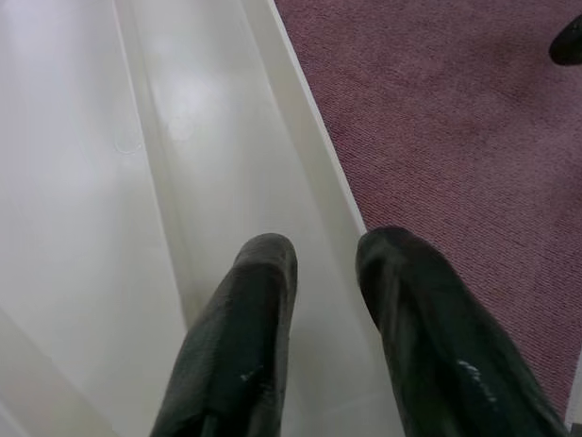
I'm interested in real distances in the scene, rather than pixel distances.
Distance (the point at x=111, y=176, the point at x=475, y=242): 0.140 metres
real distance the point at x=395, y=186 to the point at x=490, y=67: 0.082 metres
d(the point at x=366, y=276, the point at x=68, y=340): 0.101 metres
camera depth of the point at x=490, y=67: 0.177 metres
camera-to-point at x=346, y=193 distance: 0.157 metres
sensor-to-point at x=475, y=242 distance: 0.143 metres
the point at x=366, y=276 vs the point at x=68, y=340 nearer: the point at x=366, y=276
